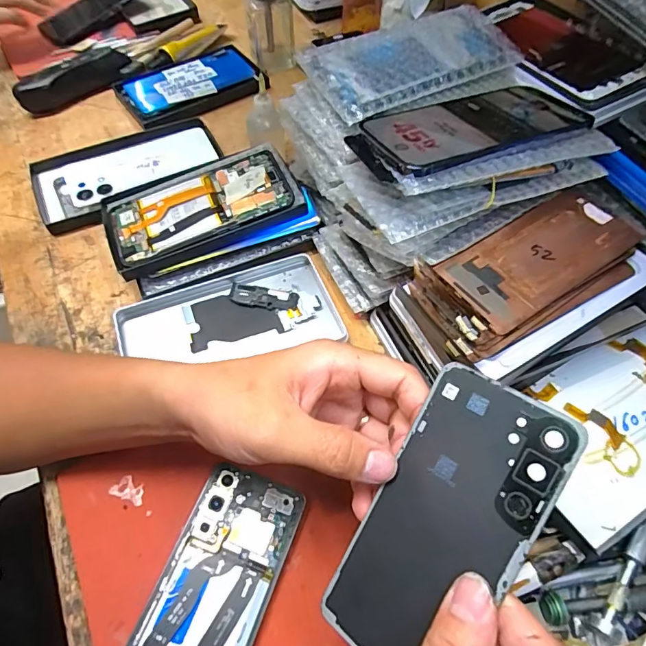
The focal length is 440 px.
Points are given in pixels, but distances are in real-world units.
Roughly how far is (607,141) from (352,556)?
1.051 feet

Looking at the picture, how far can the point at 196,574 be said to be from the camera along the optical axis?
28.1 cm

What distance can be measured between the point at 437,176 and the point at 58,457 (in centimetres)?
31.1

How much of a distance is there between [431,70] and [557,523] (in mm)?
342

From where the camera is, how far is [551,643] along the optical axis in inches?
6.70

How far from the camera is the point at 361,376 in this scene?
233mm

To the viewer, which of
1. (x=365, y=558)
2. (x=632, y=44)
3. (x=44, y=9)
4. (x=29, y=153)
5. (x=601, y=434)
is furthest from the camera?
(x=44, y=9)

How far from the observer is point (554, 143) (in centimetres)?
30.6

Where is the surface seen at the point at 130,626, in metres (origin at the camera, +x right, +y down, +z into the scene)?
(-0.118, 0.186, 0.271)

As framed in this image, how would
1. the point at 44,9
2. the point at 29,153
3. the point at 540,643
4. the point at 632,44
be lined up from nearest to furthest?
1. the point at 540,643
2. the point at 632,44
3. the point at 29,153
4. the point at 44,9

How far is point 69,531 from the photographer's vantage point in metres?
0.30

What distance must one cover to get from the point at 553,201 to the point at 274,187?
231 millimetres

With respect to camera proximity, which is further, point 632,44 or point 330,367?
point 632,44

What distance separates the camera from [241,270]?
0.41 meters

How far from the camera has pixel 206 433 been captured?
0.730ft

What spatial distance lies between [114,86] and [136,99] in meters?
0.03

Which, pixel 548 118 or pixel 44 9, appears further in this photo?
pixel 44 9

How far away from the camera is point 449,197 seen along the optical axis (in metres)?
0.30

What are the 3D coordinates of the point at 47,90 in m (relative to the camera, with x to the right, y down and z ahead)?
(-0.318, -0.268, 0.511)

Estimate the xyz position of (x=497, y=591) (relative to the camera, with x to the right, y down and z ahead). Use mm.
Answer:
(74, 113, 187)

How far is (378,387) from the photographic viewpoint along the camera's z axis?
0.770 feet

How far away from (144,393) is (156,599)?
0.14 m

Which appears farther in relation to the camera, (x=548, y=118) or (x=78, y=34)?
(x=78, y=34)
